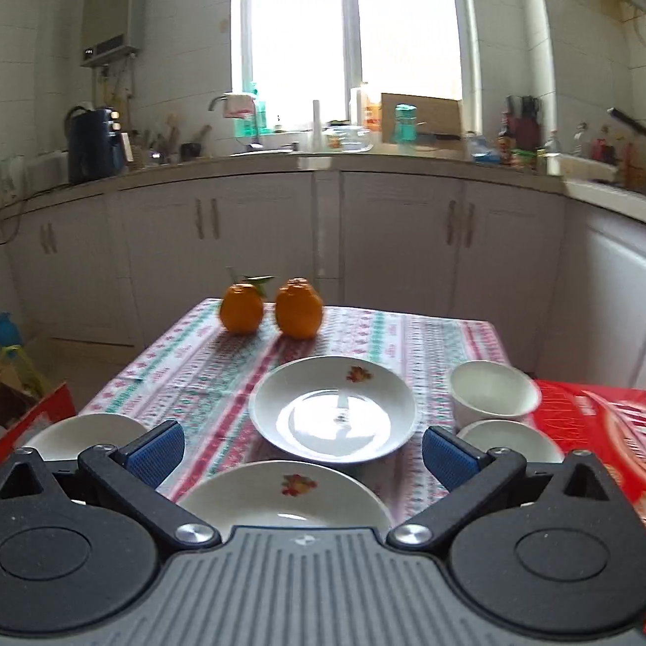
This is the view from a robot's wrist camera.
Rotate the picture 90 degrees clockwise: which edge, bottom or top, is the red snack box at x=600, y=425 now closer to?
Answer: bottom
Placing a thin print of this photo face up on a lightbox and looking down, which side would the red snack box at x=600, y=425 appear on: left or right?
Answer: right
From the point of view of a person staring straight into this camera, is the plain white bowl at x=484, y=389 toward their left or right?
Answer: left
